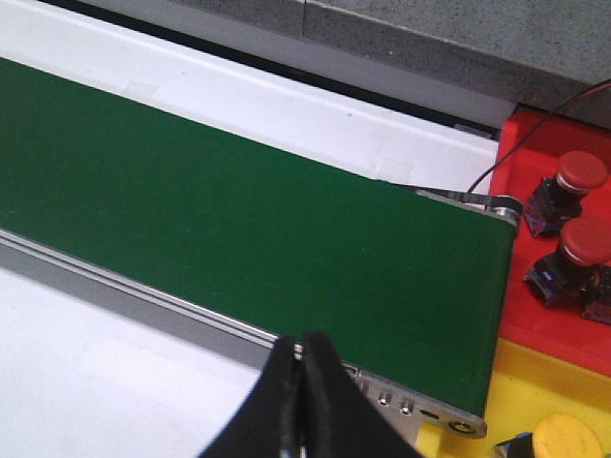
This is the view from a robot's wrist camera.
From the camera's view, if a tape measure were pulled out from the red button at pixel (587,238) to reach the gripper, which way would it extend, left or right?
1. right 2. left
2. left
If air were blown at the red button at pixel (587,238) from the outside inward toward the photo's middle, which way would the red button at pixel (587,238) be pushed, right or left?
1. right 2. left
2. left
